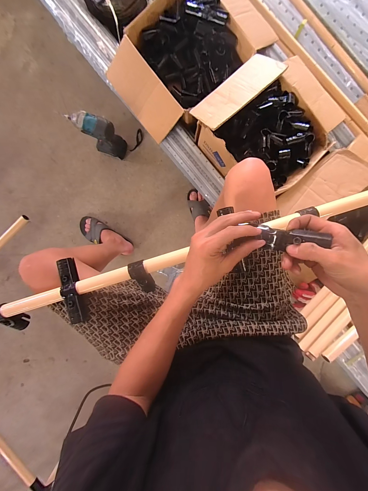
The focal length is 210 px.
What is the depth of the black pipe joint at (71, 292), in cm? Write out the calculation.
Edge pixels: (63, 259), (78, 323)
Actual size ≈ 13.4 cm
Size in pixels = √((78 − 63)² + (323 − 259)²) = 66 px
Depth = focal length × actual size ÷ size in pixels = 210 × 13.4 ÷ 66 = 42.6 cm
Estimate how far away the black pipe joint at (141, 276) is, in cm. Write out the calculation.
Edge pixels: (133, 262), (150, 292)
Actual size ≈ 7.1 cm
Size in pixels = √((150 − 133)² + (292 − 262)²) = 34 px
Depth = focal length × actual size ÷ size in pixels = 210 × 7.1 ÷ 34 = 43.9 cm
